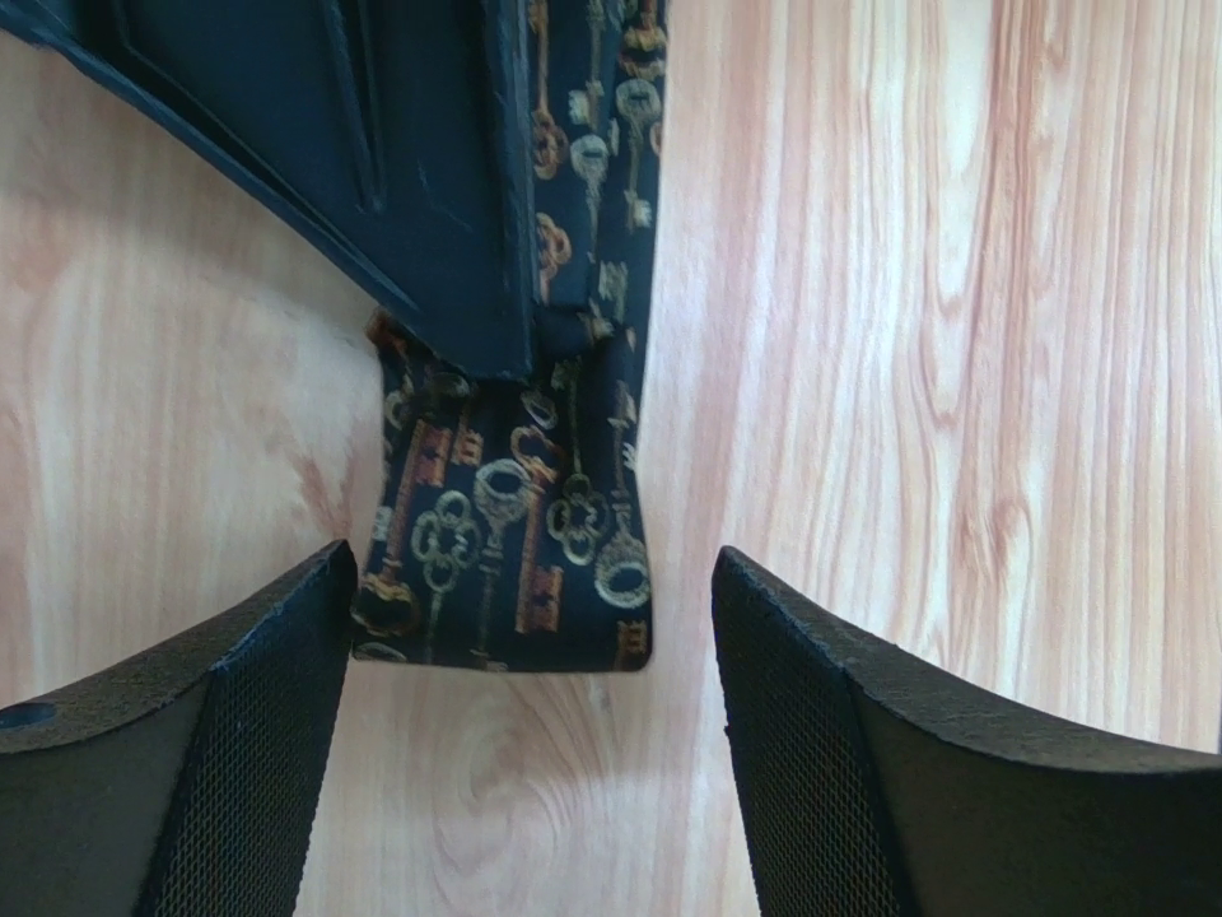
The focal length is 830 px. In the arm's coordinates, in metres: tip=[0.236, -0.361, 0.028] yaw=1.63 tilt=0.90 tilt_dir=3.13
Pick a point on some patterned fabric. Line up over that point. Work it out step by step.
Patterned fabric: pixel (504, 583)
Going straight down, the gripper lands at: (531, 572)
Offset right in the picture ~ -0.006 m
Offset up in the picture ~ -0.001 m
Picture right, in the arm's axes = (cos(yaw), sin(yaw)) = (cos(1.63), sin(1.63)) = (-0.059, 0.998)
Picture up, in the arm's axes = (-sin(yaw), cos(yaw)) = (-0.998, -0.059)
Move = offset right * picture right + offset up * picture up = -0.006 * (-0.059, 0.998) + (-0.001) * (-0.998, -0.059) = (0.001, -0.006) m
New position = tip + move = (0.236, -0.361) + (0.001, -0.006) = (0.237, -0.367) m
Length of the move = sqrt(0.001**2 + (-0.006)**2) = 0.006 m
Already lined up (within 0.02 m)? 0.006 < 0.02, so yes
